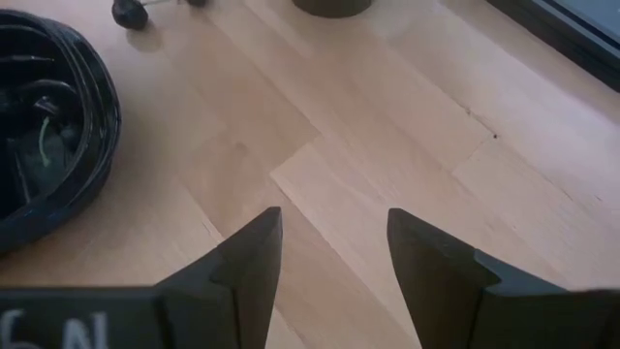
**Please report the distance between the lens and the surface at (518, 60). Answer in centimetres. Roughly is fine. Answer in JSON.**
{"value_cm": 25}

**Please report the distance between the lens and the tray at pixel (593, 29). Answer in centimetres. Roughly is fine. Answer in JSON.**
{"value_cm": 24}

**Please report the distance between the lens and the surface at (324, 190). Answer in centimetres. Roughly is fine. Answer in JSON.**
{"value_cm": 21}

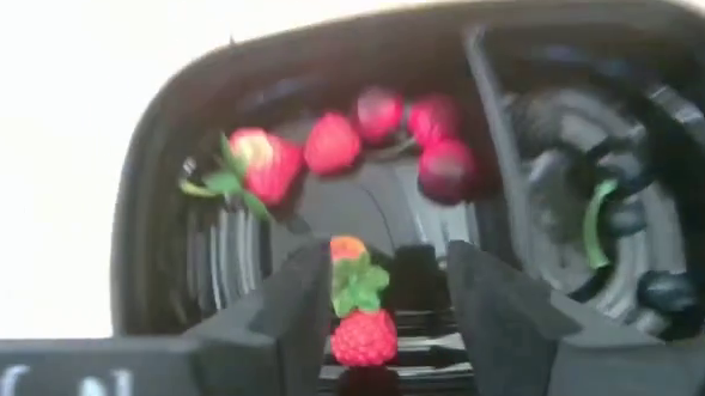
**Please report the distance between the lens and the small strawberry at pixel (362, 334). Answer in centimetres. Roughly is fine. Answer in JSON.**
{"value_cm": 15}

**Please report the distance between the lens and the surface at (485, 36). Answer in centimetres. Roughly is fine. Answer in JSON.**
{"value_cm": 15}

**Please report the distance between the lens and the surface at (291, 19). Answer in centimetres. Roughly is fine. Answer in JSON.**
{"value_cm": 21}

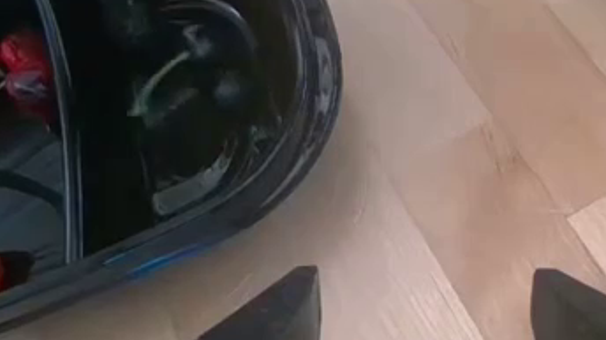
**Please report the distance between the lens and the surface at (37, 44). Answer in centimetres. Roughly is fine. Answer in JSON.**
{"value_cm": 25}

**Please report the distance between the lens and the surface at (365, 226). Answer in centimetres. Roughly is fine. Answer in JSON.**
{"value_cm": 21}

**Please report the distance between the lens and the tray at pixel (81, 155). Answer in centimetres. Roughly is fine. Answer in JSON.**
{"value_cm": 20}

